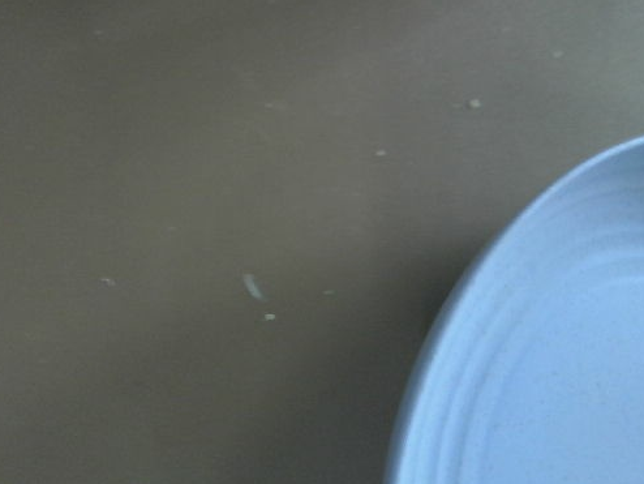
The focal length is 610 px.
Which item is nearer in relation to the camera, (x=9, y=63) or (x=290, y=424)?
(x=9, y=63)

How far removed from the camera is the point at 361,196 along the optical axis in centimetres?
20.5

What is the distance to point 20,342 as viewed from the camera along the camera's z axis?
0.611 feet

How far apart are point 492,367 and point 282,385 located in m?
0.070

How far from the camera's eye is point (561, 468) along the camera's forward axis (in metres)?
0.207

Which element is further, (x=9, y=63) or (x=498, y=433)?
(x=498, y=433)

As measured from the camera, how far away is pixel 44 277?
0.186 meters

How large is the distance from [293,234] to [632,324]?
124 mm

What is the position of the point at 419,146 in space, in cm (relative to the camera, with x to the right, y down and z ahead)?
(3.3, -3.3, 20.8)

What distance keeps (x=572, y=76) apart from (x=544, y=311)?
0.284 ft

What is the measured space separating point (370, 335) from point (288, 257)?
0.039 meters

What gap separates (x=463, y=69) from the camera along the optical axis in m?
0.209

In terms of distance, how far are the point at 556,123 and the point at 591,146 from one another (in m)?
0.017

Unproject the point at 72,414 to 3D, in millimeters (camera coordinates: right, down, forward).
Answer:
(-77, 53, 191)

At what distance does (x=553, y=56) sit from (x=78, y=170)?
0.546ft

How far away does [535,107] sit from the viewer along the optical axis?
21.6cm

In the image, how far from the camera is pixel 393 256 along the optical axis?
0.208m

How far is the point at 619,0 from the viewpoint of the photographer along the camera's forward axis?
21.9 cm

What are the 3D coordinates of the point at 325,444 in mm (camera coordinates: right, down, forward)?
(1, 68, 207)

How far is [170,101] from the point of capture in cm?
19.0
